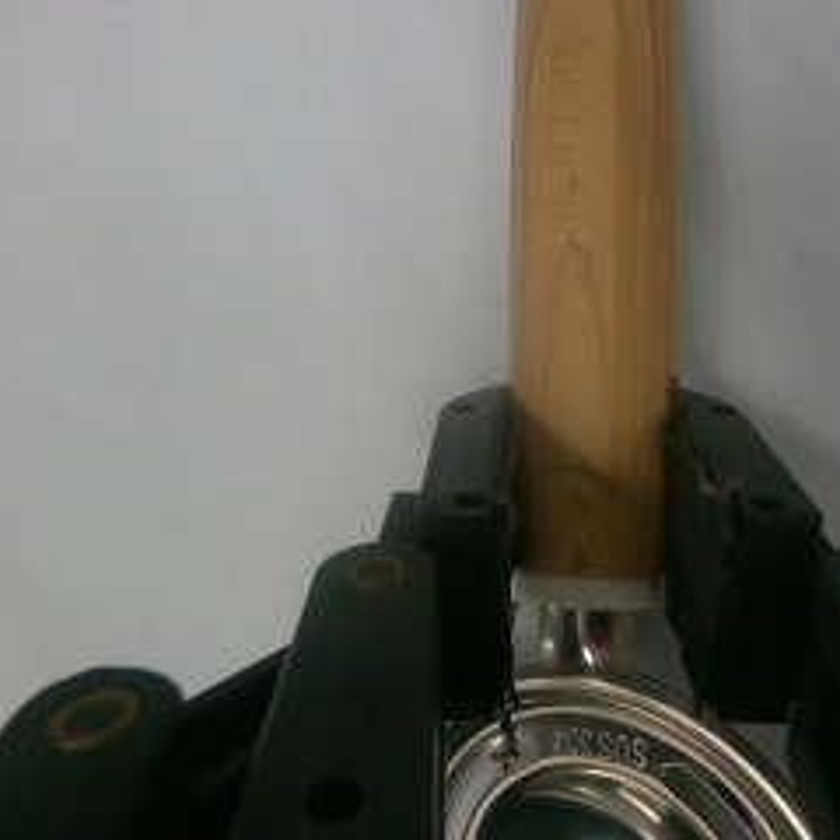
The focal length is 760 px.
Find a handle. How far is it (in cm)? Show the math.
Pixel: (593, 316)
Endpoints: (512, 290), (673, 290)
Apparent size = 673 - 512 = 161 px
Real size ≈ 1.9 cm
Depth = focal length × real size / apparent size = 760 × 1.9 / 161 = 9.0 cm
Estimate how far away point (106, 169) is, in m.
0.129
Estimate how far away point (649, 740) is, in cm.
8.5
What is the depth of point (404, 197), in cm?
12.1
